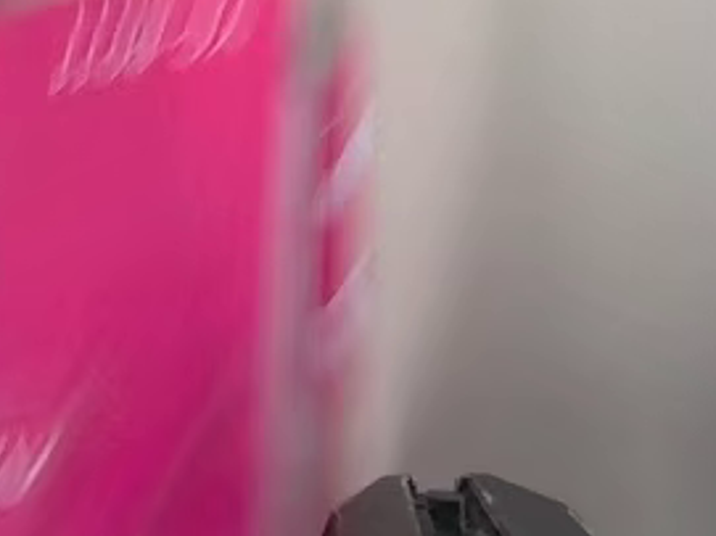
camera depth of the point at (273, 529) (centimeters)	9.5
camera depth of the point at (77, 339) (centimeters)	10.6
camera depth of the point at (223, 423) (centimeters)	9.9
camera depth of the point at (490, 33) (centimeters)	13.8
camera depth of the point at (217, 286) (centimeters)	10.8
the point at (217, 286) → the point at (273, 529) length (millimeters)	27
